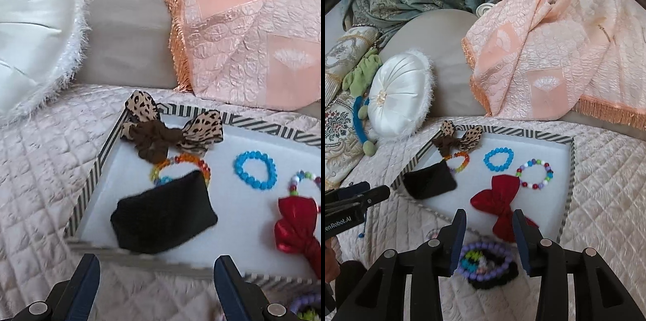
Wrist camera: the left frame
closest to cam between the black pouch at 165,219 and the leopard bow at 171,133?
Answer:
The black pouch.
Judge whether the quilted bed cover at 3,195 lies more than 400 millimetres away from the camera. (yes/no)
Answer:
No.
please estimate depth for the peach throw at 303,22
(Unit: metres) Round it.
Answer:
0.35 metres.
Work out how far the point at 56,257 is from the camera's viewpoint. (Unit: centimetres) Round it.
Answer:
22 centimetres.
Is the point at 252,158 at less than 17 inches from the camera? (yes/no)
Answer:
Yes.
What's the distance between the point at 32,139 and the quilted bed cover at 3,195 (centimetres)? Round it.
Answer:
11 centimetres.
